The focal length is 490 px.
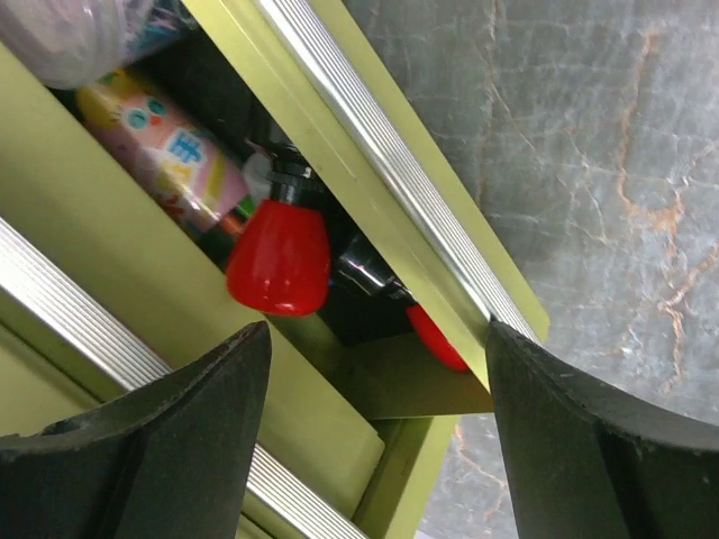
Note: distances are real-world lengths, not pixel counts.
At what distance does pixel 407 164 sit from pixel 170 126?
0.112m

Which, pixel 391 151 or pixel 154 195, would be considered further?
pixel 154 195

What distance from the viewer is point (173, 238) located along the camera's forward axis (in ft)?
0.557

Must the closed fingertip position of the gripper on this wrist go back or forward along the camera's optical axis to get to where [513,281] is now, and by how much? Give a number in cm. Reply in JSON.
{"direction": "forward", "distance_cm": 3.7}

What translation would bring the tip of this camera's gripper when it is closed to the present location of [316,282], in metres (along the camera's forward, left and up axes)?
(0.020, 0.020, 0.015)

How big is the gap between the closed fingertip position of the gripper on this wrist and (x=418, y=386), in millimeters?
81

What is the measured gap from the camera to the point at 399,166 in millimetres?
130

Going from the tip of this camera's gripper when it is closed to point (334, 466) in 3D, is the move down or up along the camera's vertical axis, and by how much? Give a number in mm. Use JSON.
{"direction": "down", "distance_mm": 59}

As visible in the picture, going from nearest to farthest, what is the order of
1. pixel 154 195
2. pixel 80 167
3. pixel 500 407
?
pixel 500 407 < pixel 80 167 < pixel 154 195

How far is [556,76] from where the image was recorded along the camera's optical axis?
0.525 ft

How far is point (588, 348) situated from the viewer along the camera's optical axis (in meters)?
0.236

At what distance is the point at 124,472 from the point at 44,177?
115mm

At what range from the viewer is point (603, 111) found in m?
0.160

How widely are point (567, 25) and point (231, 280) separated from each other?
13.8 cm

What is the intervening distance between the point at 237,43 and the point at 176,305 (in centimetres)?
8.7

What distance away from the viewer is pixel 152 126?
0.192 metres

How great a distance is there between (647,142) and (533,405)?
4.42 inches

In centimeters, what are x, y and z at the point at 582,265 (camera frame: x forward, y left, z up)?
(20.5, -9.7, 0.2)

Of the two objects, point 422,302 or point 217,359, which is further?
point 422,302

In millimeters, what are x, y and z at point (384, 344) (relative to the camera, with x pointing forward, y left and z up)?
(268, -14, -41)

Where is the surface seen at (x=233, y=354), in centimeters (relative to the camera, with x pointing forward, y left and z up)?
(11.3, 2.9, -1.9)

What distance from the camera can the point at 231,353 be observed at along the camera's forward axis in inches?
4.44

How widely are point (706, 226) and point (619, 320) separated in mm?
61

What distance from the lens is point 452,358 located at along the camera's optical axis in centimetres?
20.1

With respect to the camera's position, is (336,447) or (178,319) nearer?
(178,319)

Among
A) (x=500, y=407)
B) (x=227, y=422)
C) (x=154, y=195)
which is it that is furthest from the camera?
(x=154, y=195)

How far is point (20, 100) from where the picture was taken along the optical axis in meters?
0.148
